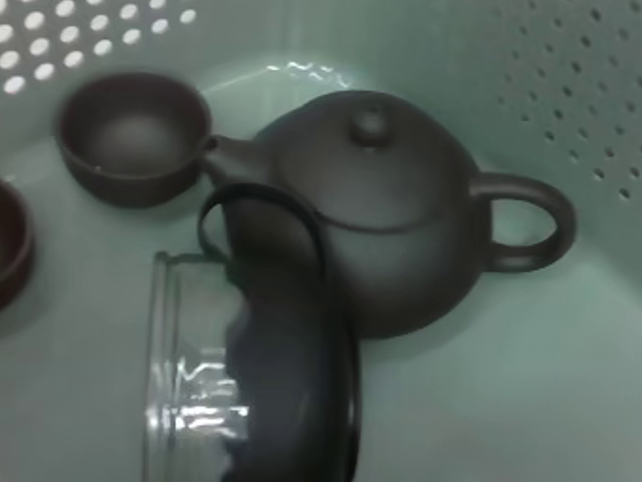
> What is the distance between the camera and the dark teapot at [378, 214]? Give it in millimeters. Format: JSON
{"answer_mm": 318}
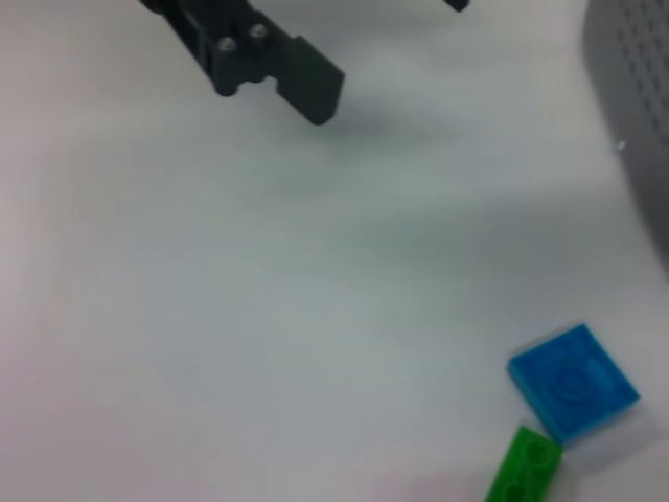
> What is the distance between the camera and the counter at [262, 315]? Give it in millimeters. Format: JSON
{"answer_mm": 253}
